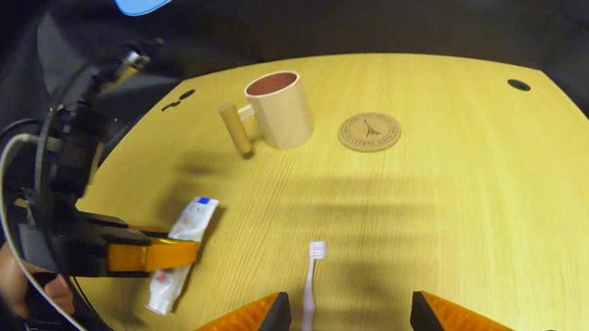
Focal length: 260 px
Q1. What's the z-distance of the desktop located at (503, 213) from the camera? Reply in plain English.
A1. Depth: 20.2 centimeters.

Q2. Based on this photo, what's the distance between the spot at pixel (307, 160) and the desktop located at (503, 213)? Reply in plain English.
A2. I'd say 26.1 centimeters.

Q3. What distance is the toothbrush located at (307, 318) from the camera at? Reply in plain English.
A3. Depth: 19.2 centimeters.

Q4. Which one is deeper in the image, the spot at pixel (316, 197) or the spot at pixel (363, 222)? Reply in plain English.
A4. The more distant is the spot at pixel (316, 197).

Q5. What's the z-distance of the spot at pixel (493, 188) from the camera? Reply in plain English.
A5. Close to 22.7 centimeters.

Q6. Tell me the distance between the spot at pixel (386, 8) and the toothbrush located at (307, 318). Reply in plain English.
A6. Roughly 63.3 centimeters in a straight line.

